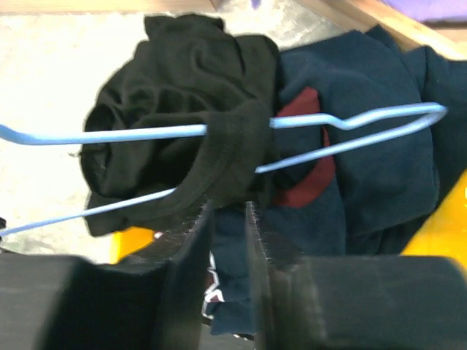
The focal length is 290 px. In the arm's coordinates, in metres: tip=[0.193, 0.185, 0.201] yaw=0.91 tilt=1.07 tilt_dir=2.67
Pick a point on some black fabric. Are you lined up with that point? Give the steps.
Black fabric: pixel (193, 74)
Going straight down, the gripper lands at: (291, 214)
Error right in the image ≈ -0.082 m
Error up in the image ≈ 0.144 m
Image right, in the arm's axes = (cos(yaw), sin(yaw)) = (cos(0.91), sin(0.91)) = (0.614, 0.790)
Image up, in the arm's axes = (-sin(yaw), cos(yaw)) = (-0.790, 0.614)
Move = error right × image right + error up × image up = -0.082 × (0.614, 0.790) + 0.144 × (-0.790, 0.614) = (-0.164, 0.024) m
New position = tip + move = (0.193, 0.185) + (-0.164, 0.024) = (0.029, 0.209) m
Distance to move = √((-0.164)² + 0.024²) = 0.166 m
Lined up (within 0.02 m)? 0.166 ≥ 0.02, so no
